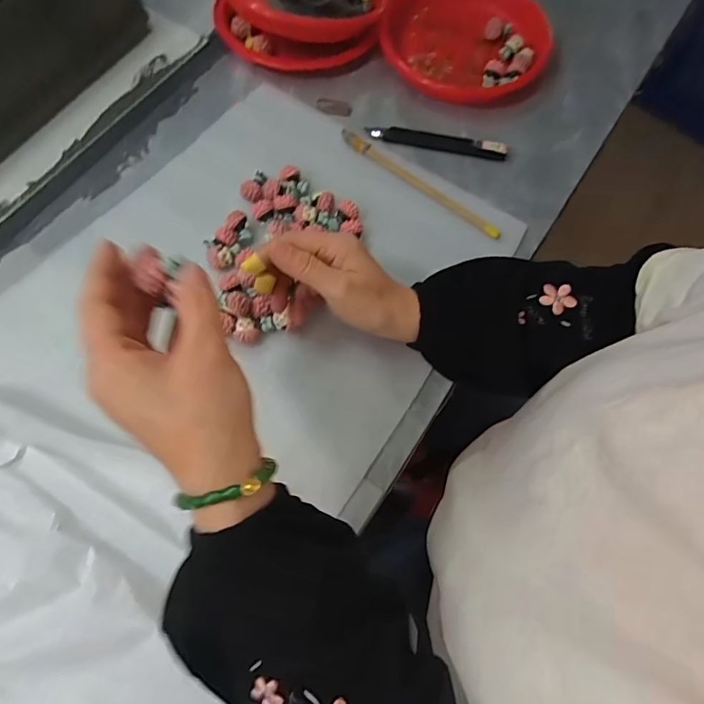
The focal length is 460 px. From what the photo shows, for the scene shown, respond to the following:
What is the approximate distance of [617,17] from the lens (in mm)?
729

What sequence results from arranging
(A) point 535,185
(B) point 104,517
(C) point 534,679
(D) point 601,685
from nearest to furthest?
(D) point 601,685
(C) point 534,679
(B) point 104,517
(A) point 535,185

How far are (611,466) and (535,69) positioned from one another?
1.468ft

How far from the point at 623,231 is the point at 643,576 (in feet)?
5.746

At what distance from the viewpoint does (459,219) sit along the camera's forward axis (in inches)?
16.97

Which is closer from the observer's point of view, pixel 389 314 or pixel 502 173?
pixel 389 314

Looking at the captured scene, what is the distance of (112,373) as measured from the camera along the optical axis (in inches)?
7.77

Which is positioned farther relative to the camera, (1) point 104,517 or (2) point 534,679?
(1) point 104,517

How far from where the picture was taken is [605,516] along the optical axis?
0.211 m

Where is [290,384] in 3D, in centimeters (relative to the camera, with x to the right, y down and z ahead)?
(-4.9, 2.6, 36.8)

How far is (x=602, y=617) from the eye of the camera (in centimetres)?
17.9

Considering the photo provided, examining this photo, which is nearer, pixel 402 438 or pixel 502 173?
pixel 402 438

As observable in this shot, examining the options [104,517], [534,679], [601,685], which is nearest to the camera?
[601,685]

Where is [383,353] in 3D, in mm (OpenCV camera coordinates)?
(26, 1, 385)

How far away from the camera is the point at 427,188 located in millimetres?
445

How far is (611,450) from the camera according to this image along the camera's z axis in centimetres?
23.2

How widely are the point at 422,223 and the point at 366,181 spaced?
0.234 ft

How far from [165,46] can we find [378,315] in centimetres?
42.8

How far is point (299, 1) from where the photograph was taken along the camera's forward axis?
45.3cm

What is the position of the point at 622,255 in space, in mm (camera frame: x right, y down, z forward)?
(991, -351, 1705)

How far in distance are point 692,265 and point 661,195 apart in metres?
1.537

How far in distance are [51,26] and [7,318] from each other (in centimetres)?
27.2

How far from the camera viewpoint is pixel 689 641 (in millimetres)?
154
